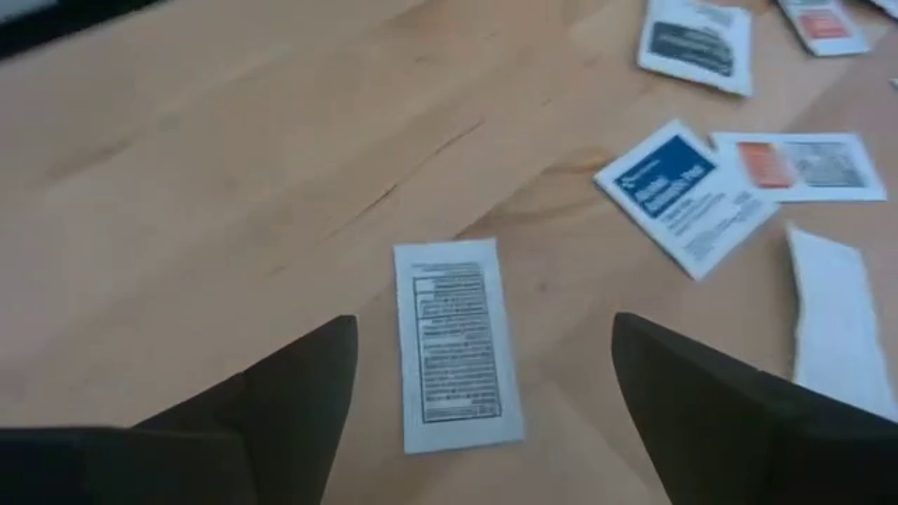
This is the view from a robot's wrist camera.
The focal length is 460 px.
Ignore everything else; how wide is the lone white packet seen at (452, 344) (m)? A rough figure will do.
roughly 0.03 m
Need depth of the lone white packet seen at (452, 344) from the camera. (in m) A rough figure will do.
Roughly 0.13 m.
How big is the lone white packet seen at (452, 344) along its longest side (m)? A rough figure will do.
around 0.06 m
